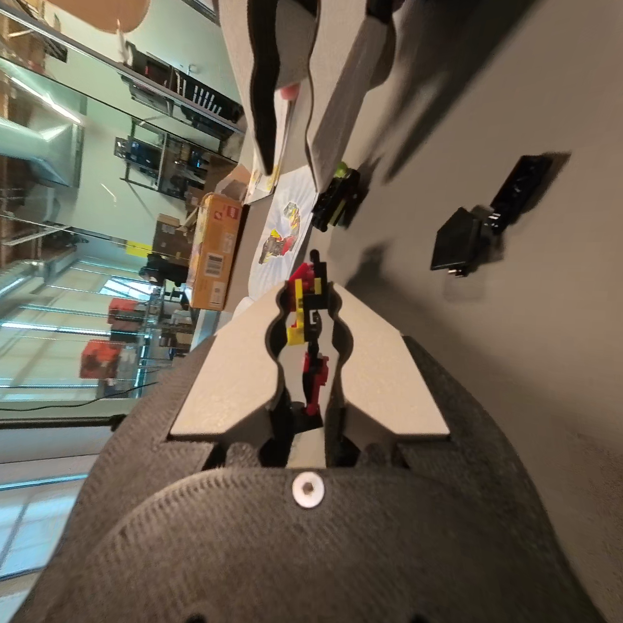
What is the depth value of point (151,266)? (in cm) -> 357.5
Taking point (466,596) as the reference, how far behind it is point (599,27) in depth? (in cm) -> 3.6
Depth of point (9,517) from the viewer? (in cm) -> 212.8
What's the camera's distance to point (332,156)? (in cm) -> 12.4
